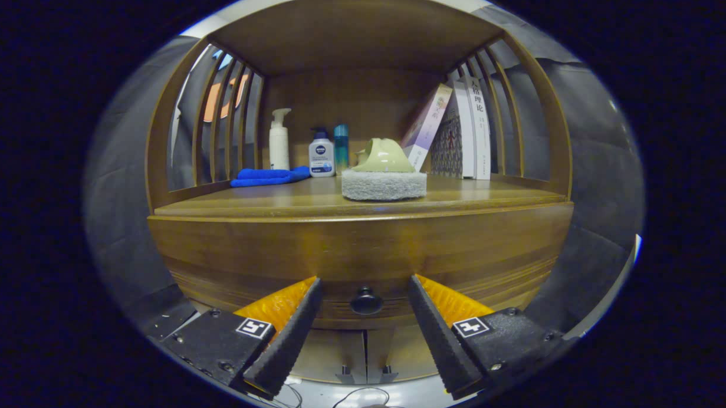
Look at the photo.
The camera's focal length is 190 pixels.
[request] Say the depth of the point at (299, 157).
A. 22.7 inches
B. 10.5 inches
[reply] A. 22.7 inches
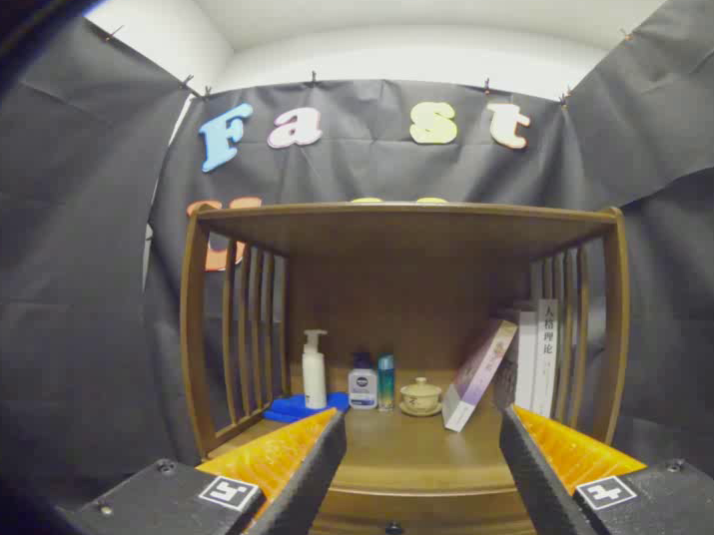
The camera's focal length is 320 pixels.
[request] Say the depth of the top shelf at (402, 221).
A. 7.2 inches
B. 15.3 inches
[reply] B. 15.3 inches
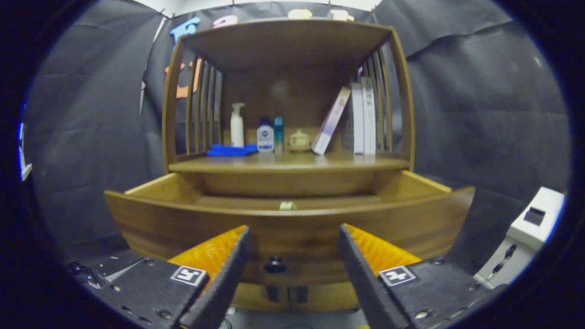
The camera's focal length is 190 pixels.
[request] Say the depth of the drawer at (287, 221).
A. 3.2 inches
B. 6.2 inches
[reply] B. 6.2 inches
